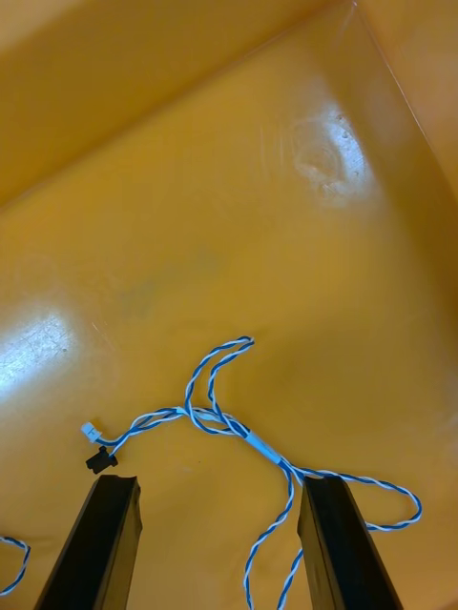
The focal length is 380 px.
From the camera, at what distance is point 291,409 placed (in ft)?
0.564

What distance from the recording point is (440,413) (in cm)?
17.2

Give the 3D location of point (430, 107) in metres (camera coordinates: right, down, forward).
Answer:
(0.088, -0.083, 0.156)

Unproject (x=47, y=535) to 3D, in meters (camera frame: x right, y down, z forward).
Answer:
(-0.082, 0.109, 0.176)

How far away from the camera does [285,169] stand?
165 millimetres

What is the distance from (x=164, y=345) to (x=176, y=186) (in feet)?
0.233

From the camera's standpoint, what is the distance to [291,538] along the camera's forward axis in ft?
0.579

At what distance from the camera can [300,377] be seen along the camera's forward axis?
171mm

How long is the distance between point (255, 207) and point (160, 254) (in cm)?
4.7

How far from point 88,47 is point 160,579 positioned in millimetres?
221

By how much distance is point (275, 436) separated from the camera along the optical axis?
173 mm

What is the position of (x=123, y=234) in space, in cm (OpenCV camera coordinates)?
(-4.3, -3.1, 16.7)

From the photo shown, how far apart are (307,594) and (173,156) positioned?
0.703 ft

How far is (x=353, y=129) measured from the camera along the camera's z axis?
0.536 feet

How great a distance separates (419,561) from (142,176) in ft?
0.726

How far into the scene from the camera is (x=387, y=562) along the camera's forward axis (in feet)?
0.583

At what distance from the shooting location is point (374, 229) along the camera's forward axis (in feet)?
0.545

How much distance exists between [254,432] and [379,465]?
0.199 ft
